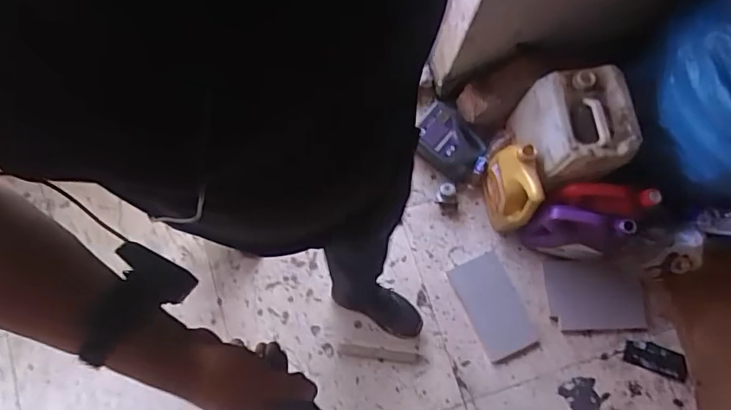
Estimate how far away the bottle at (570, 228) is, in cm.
138.5
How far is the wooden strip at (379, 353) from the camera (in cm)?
144.1
